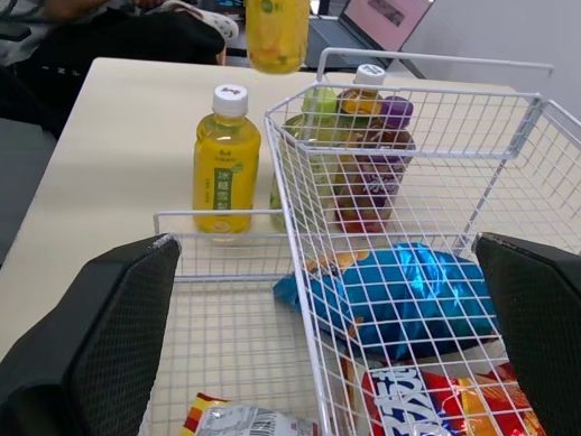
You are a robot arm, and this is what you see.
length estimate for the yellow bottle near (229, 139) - 13.6cm
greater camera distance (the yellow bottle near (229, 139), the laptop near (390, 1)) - The laptop
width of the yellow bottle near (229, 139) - 5.6cm
